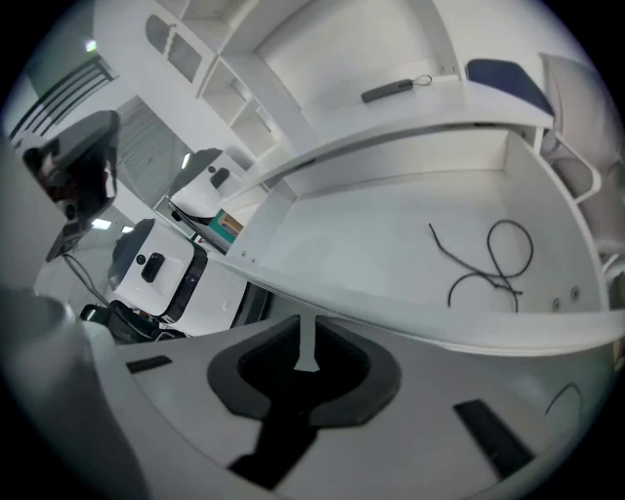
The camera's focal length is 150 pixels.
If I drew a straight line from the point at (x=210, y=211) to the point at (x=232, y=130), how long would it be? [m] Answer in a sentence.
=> The distance of the point at (x=210, y=211) from the point at (x=232, y=130) is about 0.537 metres.
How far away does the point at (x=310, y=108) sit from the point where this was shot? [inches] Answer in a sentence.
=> Along the camera's viewing axis, the point at (x=310, y=108) is 24.1 inches out.
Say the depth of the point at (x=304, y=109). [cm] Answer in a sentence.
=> The distance between the lens and the point at (x=304, y=109) is 62.8 centimetres.
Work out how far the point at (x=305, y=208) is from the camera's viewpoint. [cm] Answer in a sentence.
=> The camera is separated from the point at (x=305, y=208) by 40.5 centimetres.
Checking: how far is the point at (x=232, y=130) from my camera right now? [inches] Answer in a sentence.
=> The camera sees the point at (x=232, y=130) at a depth of 25.1 inches.
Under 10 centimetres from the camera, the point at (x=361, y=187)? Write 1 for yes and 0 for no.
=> 0
